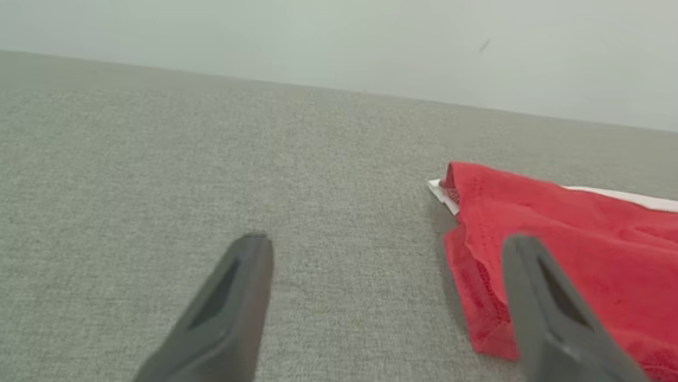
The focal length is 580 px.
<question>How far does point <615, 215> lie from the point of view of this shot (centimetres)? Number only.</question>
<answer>29.5</answer>
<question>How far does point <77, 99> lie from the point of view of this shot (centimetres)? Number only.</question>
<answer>36.6</answer>
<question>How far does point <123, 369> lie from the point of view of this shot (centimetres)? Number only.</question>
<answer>20.1</answer>
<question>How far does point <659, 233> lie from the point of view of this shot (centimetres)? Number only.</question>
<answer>29.1</answer>
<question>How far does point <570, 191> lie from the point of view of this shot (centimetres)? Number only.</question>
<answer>29.4</answer>
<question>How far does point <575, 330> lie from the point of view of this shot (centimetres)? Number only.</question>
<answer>8.3</answer>
